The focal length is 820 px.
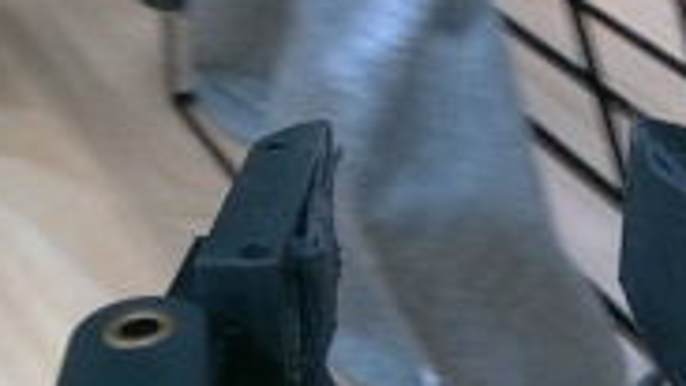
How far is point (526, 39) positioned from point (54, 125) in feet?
0.62

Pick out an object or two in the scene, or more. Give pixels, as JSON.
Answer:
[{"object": "cloth", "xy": [425, 144]}]

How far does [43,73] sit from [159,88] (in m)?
0.05

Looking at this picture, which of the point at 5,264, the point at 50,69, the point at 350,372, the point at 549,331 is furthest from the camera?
the point at 50,69

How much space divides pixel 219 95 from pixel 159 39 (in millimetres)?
57

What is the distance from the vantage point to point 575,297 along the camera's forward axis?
177 mm

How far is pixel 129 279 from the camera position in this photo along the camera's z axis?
0.27 metres

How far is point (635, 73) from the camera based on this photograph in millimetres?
305

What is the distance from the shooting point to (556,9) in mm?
333

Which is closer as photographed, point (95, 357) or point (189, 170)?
point (95, 357)

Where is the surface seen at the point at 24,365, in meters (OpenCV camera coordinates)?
(-0.094, 0.051, 0.255)

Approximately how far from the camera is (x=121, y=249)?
0.28 metres

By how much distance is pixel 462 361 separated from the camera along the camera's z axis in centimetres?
17.4

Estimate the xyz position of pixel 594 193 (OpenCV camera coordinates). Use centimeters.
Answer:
(8.5, 0.0, 27.0)

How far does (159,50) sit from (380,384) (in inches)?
7.17

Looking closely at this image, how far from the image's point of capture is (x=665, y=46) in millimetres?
310

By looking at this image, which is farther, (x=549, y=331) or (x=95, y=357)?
(x=549, y=331)

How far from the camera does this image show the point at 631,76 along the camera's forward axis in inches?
11.99
